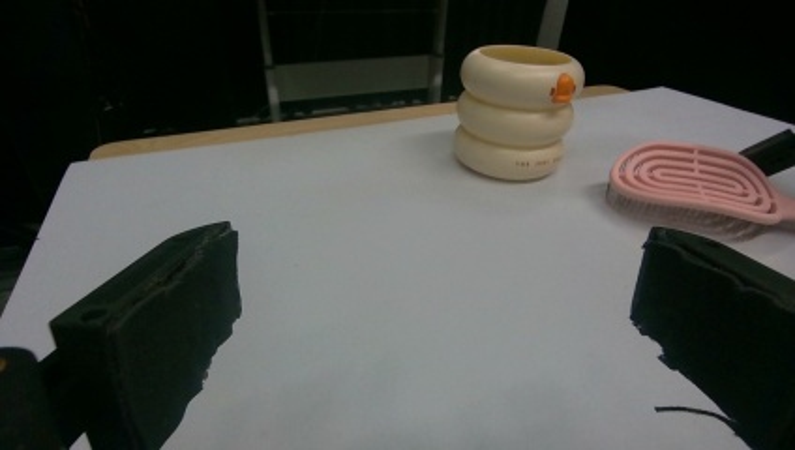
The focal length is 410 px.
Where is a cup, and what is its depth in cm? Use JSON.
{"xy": [522, 79], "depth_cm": 31.3}
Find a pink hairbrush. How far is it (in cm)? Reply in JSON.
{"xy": [685, 184], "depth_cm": 30.7}
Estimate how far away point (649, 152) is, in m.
0.33
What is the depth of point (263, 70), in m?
1.63
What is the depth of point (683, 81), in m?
1.13
